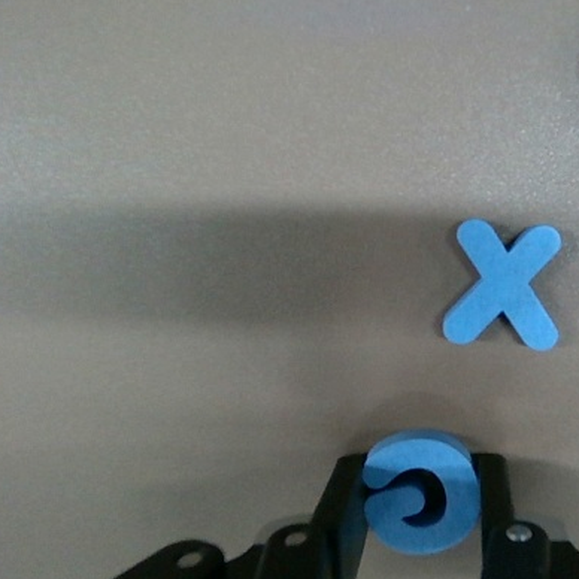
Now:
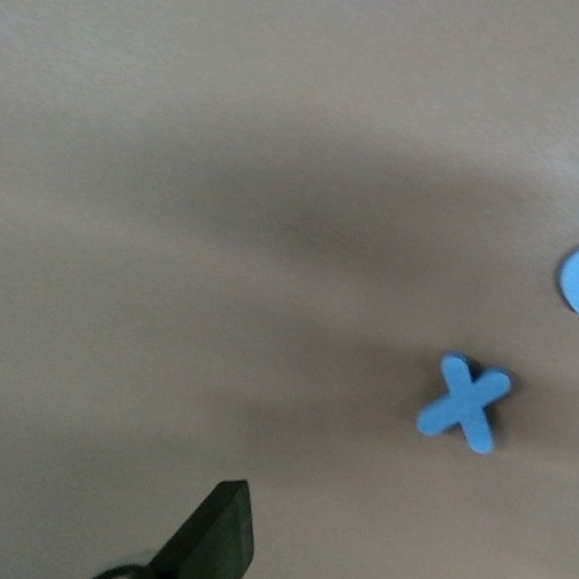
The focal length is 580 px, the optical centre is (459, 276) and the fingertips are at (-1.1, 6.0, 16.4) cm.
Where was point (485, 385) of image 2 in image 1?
[526, 249]
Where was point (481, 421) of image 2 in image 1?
[532, 303]
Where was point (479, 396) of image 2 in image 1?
[521, 268]
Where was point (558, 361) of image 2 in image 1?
out of view
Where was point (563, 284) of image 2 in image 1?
out of view
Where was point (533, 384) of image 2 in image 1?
out of view
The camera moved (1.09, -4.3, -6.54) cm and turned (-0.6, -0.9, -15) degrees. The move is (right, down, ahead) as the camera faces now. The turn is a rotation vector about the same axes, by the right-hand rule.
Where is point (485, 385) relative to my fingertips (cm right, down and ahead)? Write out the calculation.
In image 1: (526, 249)
Lens distortion: small
Corrected for the turn = (526, 249) rotated by (0.6, 0.9, 15) degrees = (541, 262)
Parallax in y = 262 - 385 = -123 px
Pixels from centre = 262 - 276 = -14 px
Depth = (focal length * move down - pixels from centre * move ahead) / parallax = (580 * (-4.3) - (-14) * (-6.54)) / (-123) = (-2494 - 91.56) / (-123) = -2585.56 / (-123) = 21.0 cm
Right of the camera = (x - centre x) * depth / focal length = (485 - 459) * 21.0 / 580 = 0.9 cm
Down from the camera = (y - centre y) * depth / focal length = (385 - 276) * 21.0 / 580 = 3.9 cm
From the fingertips = (right, down, depth) - fingertips = (0.9, 3.9, 21.0) - (-1.1, 6.0, 16.4) = (2.0, -2.1, 4.6) cm
Between the fingers? no
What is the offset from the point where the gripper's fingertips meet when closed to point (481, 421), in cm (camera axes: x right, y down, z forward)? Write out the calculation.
In image 1: (532, 303)
Lens distortion: small
Corrected for the turn = (532, 303) rotated by (0.6, 0.9, 15) degrees = (532, 316)
Parallax in y = 316 - 421 = -105 px
Pixels from centre = 316 - 276 = 40 px
Depth = (focal length * move down - pixels from centre * move ahead) / parallax = (580 * (-4.3) - 40 * (-6.54)) / (-105) = (-2494 - (-261.6)) / (-105) = -2232.4 / (-105) = 21.3 cm
Right of the camera = (x - centre x) * depth / focal length = (481 - 459) * 21.3 / 580 = 0.8 cm
Down from the camera = (y - centre y) * depth / focal length = (421 - 276) * 21.3 / 580 = 5.3 cm
From the fingertips = (right, down, depth) - fingertips = (0.8, 5.3, 21.3) - (-1.1, 6.0, 16.4) = (1.9, -0.7, 4.9) cm
Between the fingers? no
